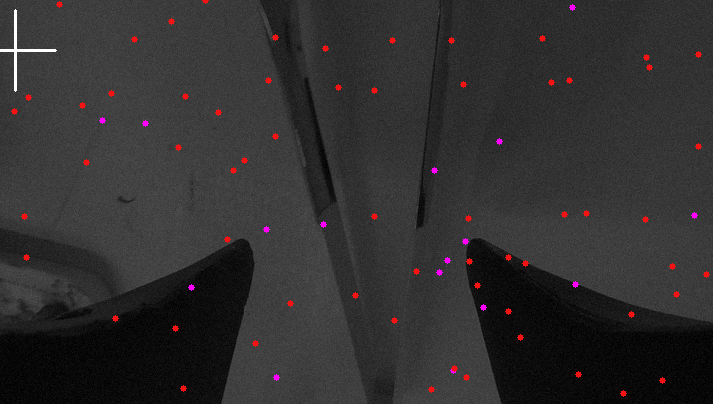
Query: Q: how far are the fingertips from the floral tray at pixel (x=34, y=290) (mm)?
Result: 264
